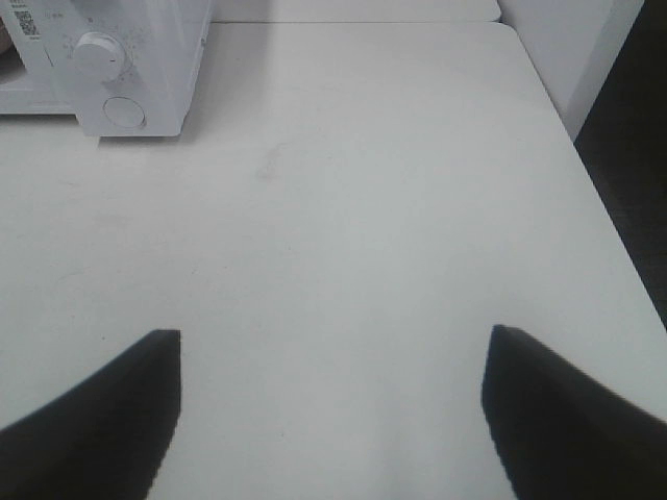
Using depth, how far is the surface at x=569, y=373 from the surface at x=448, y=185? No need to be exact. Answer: 16 inches
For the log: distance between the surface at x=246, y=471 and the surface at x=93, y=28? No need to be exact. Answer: 14 inches
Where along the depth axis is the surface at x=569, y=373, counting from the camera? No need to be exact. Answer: 4 inches
